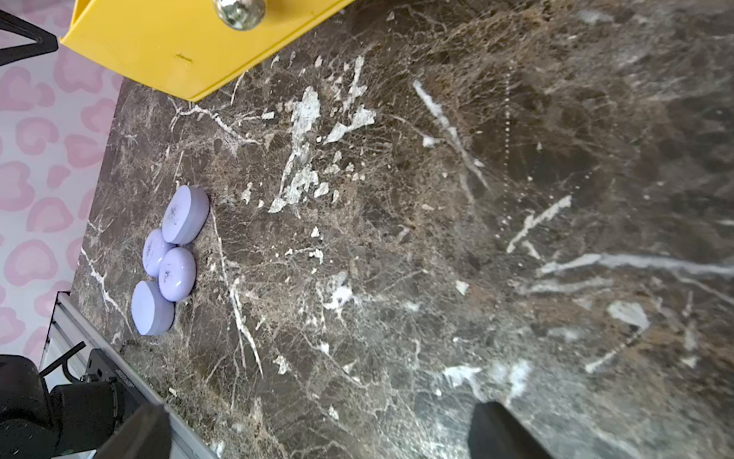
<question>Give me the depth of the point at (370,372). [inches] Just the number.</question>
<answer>10.4</answer>
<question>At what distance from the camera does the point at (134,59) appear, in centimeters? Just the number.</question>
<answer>20.4</answer>
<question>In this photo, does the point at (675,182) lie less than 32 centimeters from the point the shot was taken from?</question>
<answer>yes</answer>
